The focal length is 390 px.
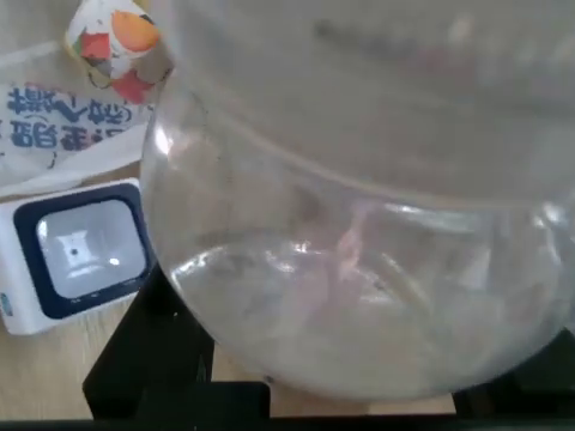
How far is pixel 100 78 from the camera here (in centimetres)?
36.7

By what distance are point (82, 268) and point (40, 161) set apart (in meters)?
0.085

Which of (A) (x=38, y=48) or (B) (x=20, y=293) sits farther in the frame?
(A) (x=38, y=48)

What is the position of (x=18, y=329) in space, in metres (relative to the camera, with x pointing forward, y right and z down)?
(0.278, -0.195, 0.083)

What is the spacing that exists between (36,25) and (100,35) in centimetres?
7.3

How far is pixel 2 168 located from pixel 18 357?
15.4 centimetres

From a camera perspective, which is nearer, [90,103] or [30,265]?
[30,265]

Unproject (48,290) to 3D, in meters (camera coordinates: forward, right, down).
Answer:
(0.272, -0.169, 0.053)

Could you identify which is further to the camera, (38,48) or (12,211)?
(38,48)

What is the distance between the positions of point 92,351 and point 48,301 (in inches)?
3.54

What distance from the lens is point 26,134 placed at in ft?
1.043

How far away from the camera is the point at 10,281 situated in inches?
10.43

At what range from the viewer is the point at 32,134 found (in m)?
0.321

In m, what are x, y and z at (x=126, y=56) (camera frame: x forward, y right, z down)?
(0.333, -0.139, -0.138)

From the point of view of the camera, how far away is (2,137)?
305mm

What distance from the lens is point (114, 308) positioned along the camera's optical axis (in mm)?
355

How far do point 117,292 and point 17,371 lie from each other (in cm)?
10.2

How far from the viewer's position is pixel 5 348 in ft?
0.974

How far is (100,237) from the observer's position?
0.982 feet

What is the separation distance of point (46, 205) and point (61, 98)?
0.395 feet

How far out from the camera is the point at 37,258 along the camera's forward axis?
27.0cm
